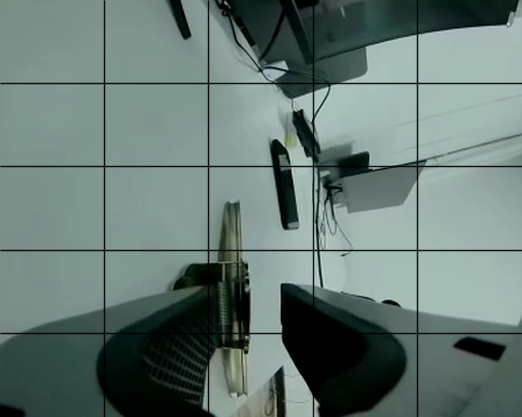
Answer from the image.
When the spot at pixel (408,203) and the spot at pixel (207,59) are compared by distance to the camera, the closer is the spot at pixel (207,59).
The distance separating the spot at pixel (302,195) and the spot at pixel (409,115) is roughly 71 cm.
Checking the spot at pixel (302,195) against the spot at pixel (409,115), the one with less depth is the spot at pixel (302,195).
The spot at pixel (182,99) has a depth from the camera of 16 cm.
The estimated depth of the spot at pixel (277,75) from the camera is 45 cm.
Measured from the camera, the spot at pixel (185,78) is 16 cm away.
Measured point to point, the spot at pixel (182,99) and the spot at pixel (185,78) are 3 cm apart.
